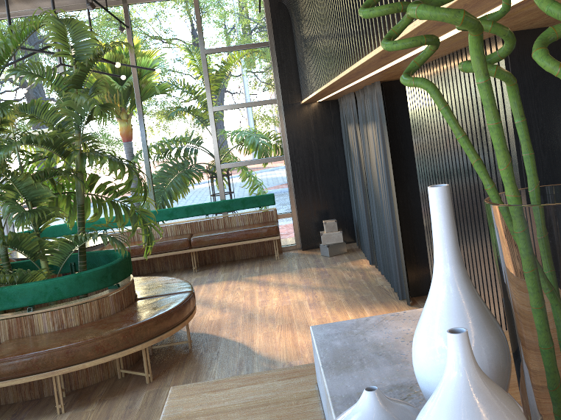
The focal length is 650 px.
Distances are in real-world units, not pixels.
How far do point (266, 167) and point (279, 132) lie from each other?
0.52m

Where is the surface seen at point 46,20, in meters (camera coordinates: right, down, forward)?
(-1.97, -1.59, 5.46)

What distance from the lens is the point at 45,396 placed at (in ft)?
16.7

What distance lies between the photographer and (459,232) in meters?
4.13

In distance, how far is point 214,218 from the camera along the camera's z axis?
9174mm

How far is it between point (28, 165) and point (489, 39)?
169 inches

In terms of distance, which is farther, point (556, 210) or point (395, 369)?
point (395, 369)

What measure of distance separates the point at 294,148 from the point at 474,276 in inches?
209

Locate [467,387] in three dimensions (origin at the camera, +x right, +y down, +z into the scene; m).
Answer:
(0.24, 0.22, 0.85)

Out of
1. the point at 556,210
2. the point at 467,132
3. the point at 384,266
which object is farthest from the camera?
the point at 384,266

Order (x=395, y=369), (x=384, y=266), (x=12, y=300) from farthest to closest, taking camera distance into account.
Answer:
(x=384, y=266) → (x=12, y=300) → (x=395, y=369)

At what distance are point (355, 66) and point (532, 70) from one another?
3.86ft

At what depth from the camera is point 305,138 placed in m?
9.02

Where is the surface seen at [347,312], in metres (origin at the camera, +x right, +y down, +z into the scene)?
(0.61, 0.92, 5.99)

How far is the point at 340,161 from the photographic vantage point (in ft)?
29.8

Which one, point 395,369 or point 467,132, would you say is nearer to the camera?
point 395,369

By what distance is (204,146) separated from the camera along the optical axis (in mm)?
9222

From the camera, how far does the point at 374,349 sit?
1.51 metres

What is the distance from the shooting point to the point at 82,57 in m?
5.53

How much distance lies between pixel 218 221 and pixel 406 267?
12.5 ft

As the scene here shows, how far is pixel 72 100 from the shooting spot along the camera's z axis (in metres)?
5.54

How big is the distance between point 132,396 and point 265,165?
194 inches

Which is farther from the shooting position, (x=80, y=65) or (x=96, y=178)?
(x=96, y=178)
